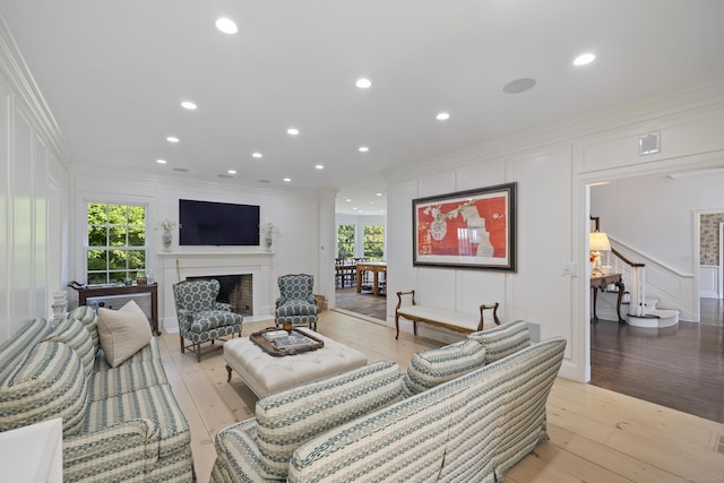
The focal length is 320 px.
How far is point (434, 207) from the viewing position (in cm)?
469

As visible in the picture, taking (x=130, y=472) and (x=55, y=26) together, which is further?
(x=55, y=26)

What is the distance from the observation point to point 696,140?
2588mm

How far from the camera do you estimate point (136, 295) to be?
5.27m

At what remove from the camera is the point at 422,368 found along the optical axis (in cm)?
156

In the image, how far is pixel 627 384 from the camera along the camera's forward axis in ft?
10.3

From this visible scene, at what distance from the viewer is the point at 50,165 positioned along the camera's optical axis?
10.8 ft

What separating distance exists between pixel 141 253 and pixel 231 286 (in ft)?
5.57

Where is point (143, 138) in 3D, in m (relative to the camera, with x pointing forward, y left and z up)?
(3.67, 2.54, 1.19)

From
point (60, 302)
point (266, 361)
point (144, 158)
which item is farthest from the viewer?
point (144, 158)

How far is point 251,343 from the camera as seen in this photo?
318 cm

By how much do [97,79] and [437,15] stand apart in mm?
2500

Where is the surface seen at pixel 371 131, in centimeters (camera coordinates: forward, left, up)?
(351, -11, 122)

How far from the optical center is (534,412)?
206cm

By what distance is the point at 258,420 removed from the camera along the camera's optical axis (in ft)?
3.66

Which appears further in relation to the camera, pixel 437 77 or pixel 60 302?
pixel 60 302

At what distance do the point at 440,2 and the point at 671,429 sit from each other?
3.37 metres

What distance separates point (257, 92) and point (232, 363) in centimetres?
246

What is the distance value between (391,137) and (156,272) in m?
4.44

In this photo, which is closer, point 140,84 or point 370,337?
point 140,84

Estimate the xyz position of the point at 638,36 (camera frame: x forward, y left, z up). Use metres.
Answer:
(1.92, -1.68, 1.24)

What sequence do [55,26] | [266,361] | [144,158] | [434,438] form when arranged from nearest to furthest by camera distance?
[434,438] < [55,26] < [266,361] < [144,158]

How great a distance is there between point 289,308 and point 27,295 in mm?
2885
